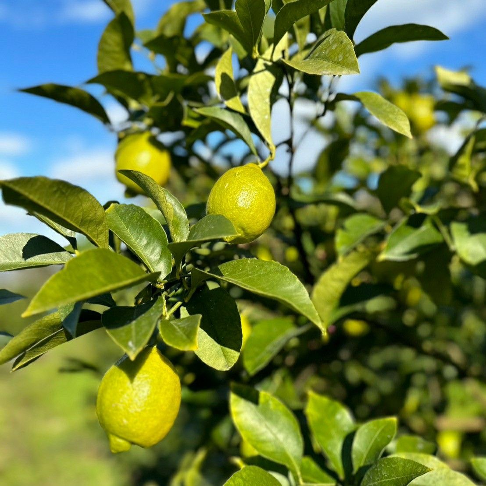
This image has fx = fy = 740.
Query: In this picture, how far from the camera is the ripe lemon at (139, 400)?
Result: about 576 mm
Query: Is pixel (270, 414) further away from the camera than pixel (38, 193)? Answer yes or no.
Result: yes
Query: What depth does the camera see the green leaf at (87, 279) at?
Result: about 519 mm
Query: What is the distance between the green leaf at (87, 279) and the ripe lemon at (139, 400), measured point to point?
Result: about 116 mm
